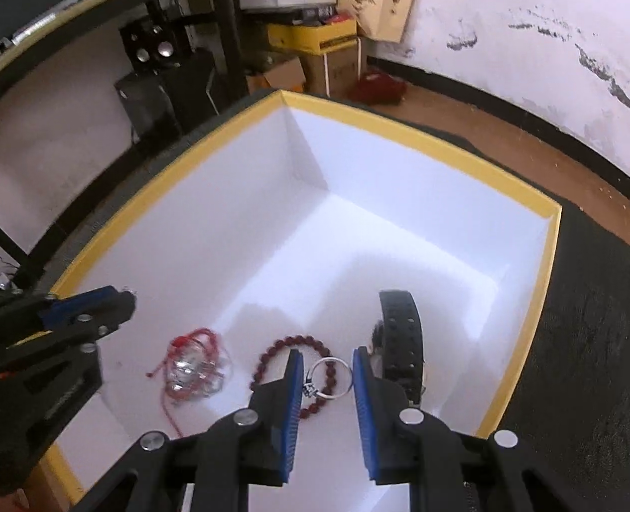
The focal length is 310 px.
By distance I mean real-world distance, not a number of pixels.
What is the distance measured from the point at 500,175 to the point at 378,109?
3.964 ft

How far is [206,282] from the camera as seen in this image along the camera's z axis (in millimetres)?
260

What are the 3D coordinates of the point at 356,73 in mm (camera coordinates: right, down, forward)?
(177, -839, 1216)

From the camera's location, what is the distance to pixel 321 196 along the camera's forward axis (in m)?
0.30

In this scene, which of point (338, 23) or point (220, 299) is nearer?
point (220, 299)

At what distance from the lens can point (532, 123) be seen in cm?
106.7

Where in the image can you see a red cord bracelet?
(191, 366)

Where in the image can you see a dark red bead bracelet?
(276, 351)

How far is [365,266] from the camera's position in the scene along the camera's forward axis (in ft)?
0.84

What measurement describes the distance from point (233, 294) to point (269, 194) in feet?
0.35

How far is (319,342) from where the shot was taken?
222mm

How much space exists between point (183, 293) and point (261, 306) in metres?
0.07

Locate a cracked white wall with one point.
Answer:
(552, 30)

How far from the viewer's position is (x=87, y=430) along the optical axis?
18.3 cm

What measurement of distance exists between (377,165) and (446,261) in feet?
0.33

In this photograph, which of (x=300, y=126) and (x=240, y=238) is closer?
(x=300, y=126)

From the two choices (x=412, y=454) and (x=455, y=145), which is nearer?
(x=412, y=454)

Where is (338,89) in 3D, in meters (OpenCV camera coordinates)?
(0.094, -0.729, 1.197)

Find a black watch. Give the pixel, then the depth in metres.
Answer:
[400,336], 0.161 metres

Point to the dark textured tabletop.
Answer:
[603, 382]

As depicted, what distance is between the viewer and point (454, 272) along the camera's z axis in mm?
245

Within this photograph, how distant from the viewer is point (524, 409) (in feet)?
0.58

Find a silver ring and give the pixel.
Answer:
(327,382)
